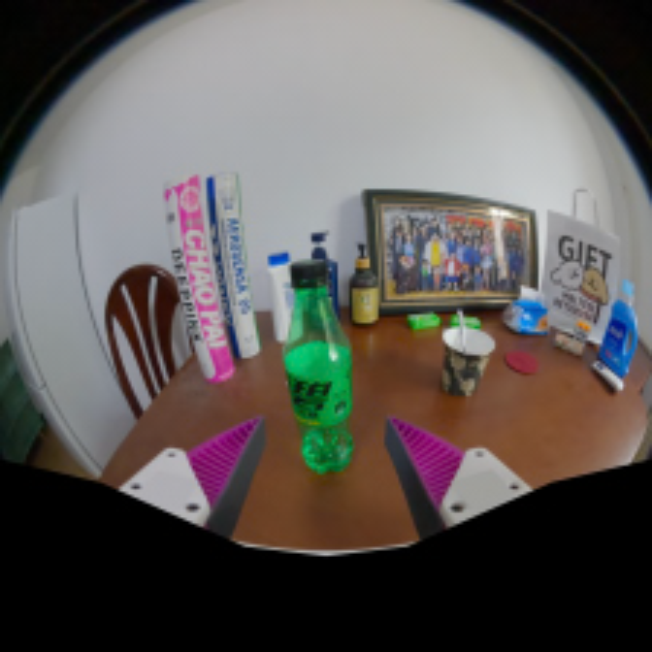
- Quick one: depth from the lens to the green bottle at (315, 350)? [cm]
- 21.3 cm
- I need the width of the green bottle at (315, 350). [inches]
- 2.3 in
